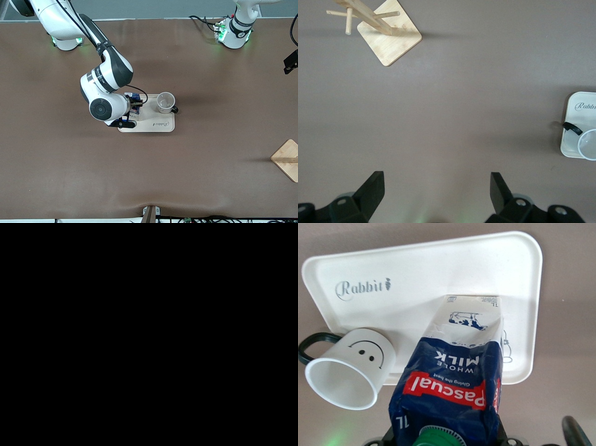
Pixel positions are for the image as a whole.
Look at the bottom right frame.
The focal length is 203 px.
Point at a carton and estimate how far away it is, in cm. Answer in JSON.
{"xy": [454, 374], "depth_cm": 13.8}
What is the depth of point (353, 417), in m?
0.471
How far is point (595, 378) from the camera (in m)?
0.322
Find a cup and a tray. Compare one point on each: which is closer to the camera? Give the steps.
Cup: at (351, 374), depth ≈ 29.8 cm
Tray: at (424, 280), depth ≈ 26.3 cm
Depths: 26.3 < 29.8
Closer: tray
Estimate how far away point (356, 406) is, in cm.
28.6
